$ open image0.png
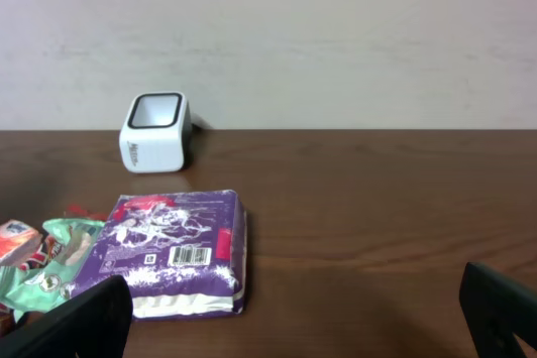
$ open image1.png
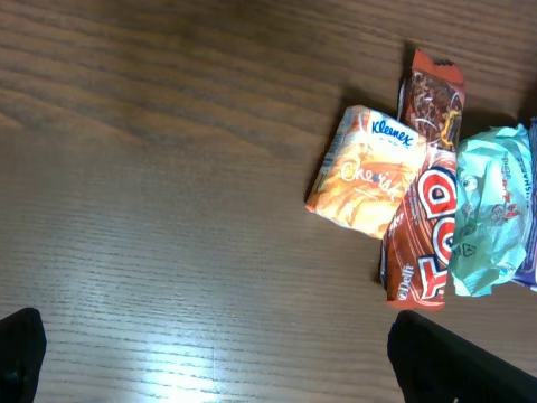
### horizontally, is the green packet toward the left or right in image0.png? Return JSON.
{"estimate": "left"}

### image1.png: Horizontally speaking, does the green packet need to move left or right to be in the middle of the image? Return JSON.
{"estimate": "left"}

